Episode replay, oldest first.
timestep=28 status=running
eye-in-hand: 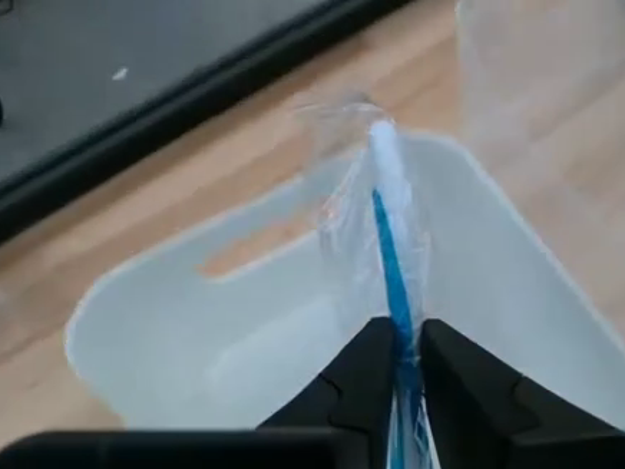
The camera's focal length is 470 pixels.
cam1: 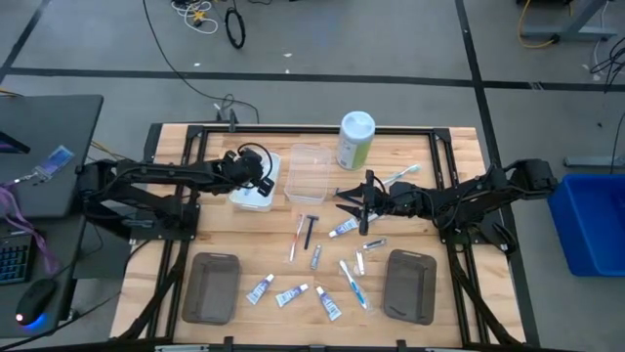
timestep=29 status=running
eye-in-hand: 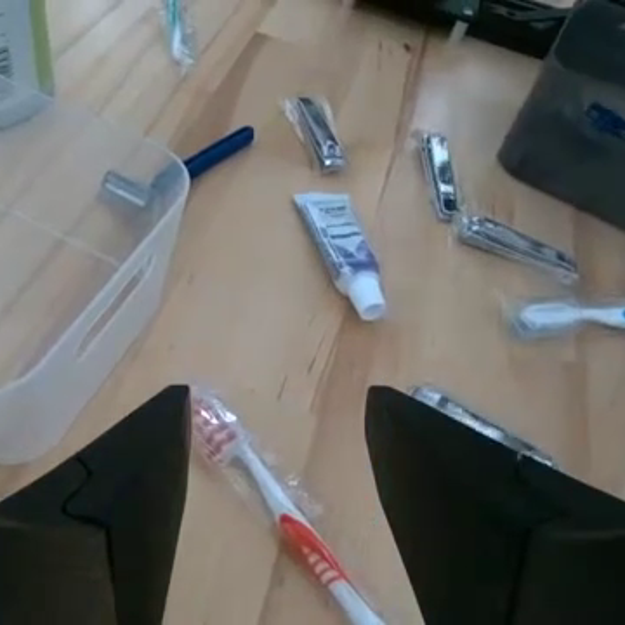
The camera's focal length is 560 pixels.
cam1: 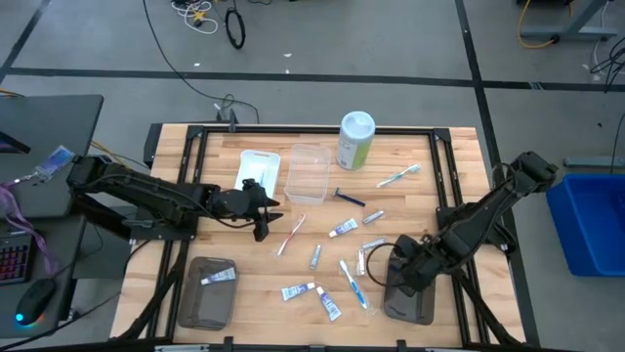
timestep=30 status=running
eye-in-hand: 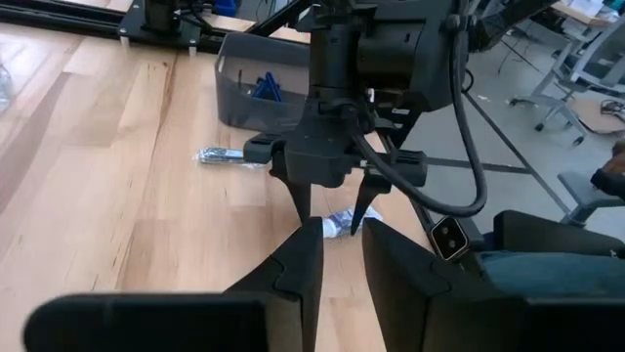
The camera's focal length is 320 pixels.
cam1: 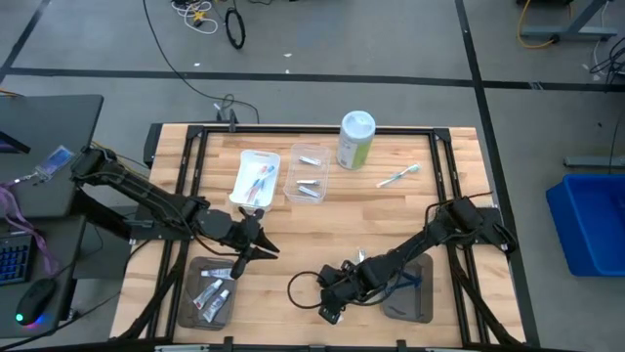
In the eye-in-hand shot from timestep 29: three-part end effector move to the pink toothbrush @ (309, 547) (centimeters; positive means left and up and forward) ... (-2, -11, 9)
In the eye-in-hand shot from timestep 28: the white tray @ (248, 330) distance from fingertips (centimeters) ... 12
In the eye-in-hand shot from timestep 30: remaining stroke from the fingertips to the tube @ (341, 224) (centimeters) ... 22
